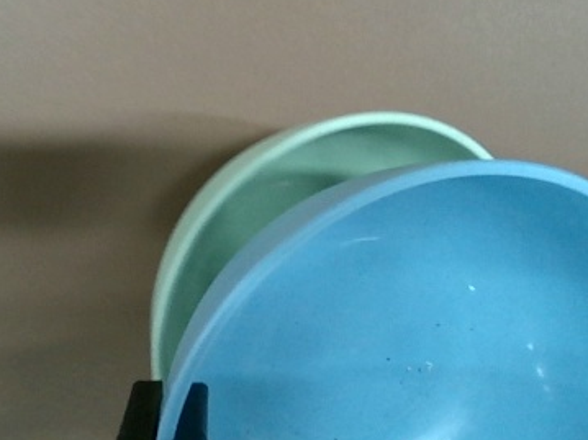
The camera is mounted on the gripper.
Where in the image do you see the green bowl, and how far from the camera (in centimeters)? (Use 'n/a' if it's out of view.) (244, 200), 21cm
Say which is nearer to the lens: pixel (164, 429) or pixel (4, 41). Pixel (164, 429).
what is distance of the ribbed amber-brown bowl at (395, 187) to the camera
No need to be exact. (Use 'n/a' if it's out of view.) n/a
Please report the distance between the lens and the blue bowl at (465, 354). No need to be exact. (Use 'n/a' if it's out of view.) 17cm.
